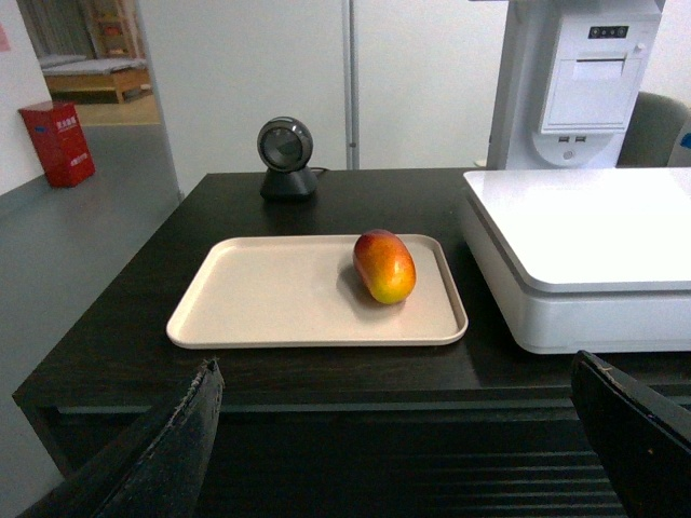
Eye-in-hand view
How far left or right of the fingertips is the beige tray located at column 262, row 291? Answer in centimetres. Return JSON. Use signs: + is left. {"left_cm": 11}
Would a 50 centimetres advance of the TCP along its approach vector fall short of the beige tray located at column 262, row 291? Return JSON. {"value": false}
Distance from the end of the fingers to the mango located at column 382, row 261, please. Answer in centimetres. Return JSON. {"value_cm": 35}
